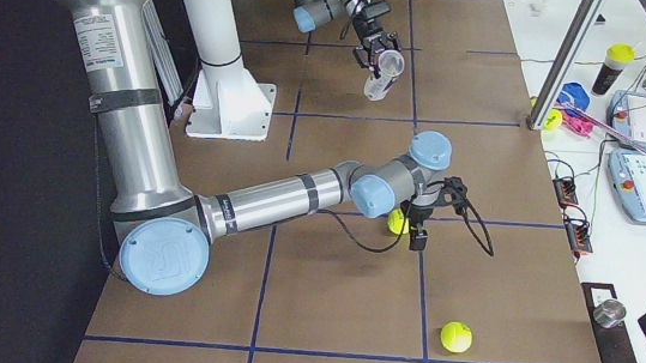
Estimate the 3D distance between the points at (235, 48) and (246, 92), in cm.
15.9
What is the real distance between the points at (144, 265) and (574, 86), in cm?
173.0
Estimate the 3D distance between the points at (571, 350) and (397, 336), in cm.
39.8
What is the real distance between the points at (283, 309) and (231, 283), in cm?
15.2
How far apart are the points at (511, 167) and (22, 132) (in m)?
1.25
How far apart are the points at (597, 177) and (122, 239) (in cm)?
143.7
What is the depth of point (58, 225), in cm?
104.4
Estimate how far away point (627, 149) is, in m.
1.49
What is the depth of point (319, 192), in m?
0.86
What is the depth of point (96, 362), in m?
1.00
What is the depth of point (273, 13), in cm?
182.9
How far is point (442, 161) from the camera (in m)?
0.78
